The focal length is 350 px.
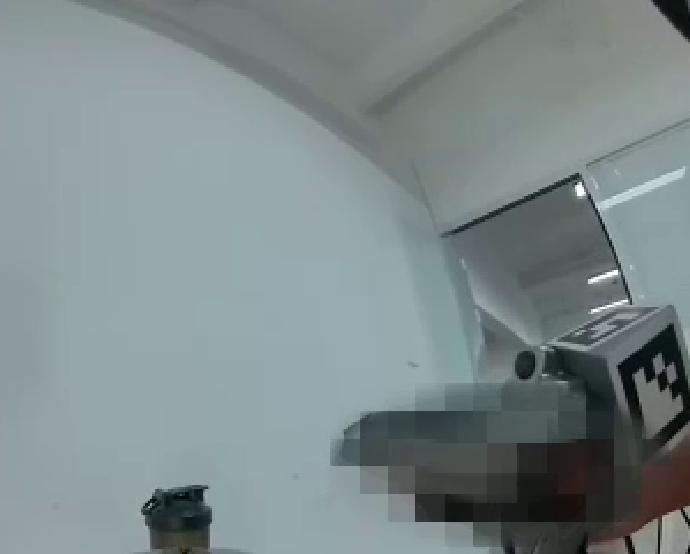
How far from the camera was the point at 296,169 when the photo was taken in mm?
1342

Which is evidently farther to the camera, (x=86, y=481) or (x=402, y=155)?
(x=402, y=155)

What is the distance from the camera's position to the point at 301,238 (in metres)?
1.168

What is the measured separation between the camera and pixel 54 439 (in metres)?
0.370

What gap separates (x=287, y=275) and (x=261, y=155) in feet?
1.512

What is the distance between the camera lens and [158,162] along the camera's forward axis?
80.9 cm

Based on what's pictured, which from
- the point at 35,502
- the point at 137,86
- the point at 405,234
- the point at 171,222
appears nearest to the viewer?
the point at 35,502

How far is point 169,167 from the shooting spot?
2.739 ft

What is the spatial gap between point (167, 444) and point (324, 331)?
61.2cm

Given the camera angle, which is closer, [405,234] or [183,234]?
[183,234]

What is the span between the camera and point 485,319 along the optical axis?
11.978ft

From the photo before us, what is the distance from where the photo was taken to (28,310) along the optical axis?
0.421m

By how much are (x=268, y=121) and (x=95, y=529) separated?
1426 millimetres

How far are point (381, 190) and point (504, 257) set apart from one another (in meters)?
1.600

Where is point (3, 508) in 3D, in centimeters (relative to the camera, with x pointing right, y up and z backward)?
(-47.2, -32.7, -25.7)

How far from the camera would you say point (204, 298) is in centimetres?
74.8

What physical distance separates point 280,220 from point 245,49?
4.449 ft

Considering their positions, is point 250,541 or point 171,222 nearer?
point 250,541

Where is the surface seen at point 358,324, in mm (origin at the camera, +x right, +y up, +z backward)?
(50, -160, -1247)

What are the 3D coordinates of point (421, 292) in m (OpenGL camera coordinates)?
(0.378, -0.069, -1.859)

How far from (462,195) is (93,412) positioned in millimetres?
2738

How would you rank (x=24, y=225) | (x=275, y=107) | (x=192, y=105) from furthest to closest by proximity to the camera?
(x=275, y=107) → (x=192, y=105) → (x=24, y=225)

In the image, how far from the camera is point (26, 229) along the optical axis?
472 mm
